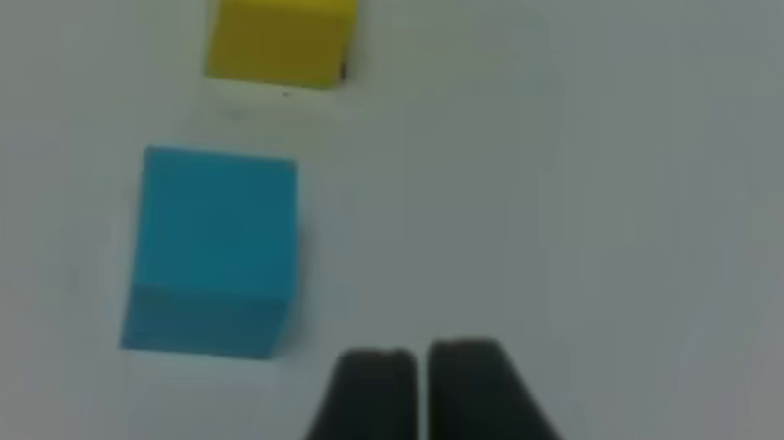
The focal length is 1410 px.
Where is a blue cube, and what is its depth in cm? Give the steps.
Pixel: (214, 239)
Edges: (204, 352), (226, 156)
Size in the image = √((226 - 204)² + (352 - 156)²) = 197 px
Physical size ≈ 5.2 cm
Depth = focal length · physical size / size in the image = 1410 · 5.2 / 197 = 37.2 cm
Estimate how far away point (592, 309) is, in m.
0.41
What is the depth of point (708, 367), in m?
0.41
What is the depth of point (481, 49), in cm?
46.4
